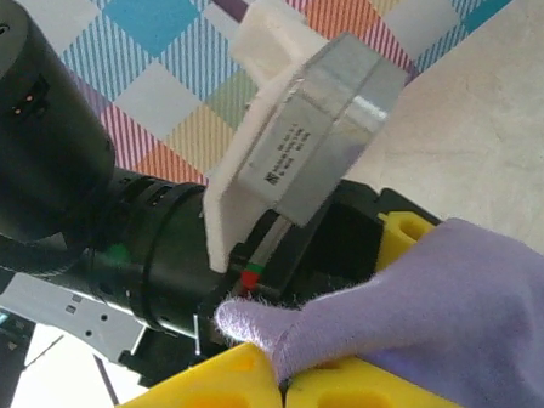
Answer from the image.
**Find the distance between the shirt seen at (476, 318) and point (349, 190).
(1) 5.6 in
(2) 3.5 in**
2

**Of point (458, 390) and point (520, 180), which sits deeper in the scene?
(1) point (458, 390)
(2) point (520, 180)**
2

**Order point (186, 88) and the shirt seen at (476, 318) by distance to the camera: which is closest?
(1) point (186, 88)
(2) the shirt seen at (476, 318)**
2

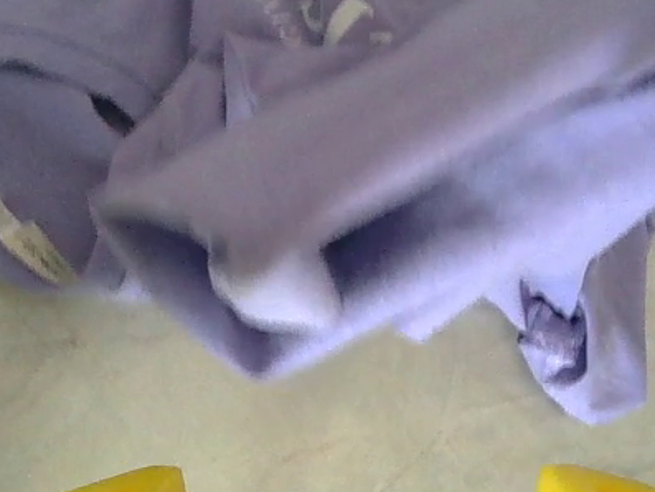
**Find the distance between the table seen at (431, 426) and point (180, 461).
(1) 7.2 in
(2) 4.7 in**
2

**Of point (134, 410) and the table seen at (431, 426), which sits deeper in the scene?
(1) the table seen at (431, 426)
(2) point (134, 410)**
1

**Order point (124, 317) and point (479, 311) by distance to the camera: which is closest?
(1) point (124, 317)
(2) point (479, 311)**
1

